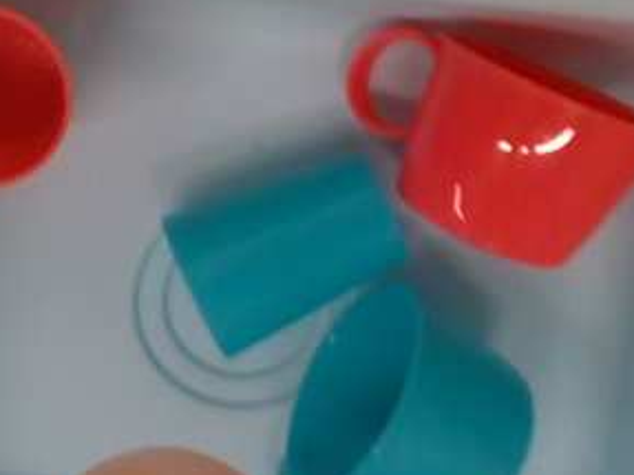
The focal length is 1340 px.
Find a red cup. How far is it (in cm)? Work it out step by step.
Pixel: (522, 155)
Endpoints: (350, 75), (613, 207)
Size in pixels = sqrt((613 - 350)**2 + (207 - 75)**2) = 294 px
Physical size ~ 7.3 cm
Depth = focal length * physical size / size in pixels = 1340 * 7.3 / 294 = 33.3 cm
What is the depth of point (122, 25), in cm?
35.0
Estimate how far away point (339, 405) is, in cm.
35.0
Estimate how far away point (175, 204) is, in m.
0.357
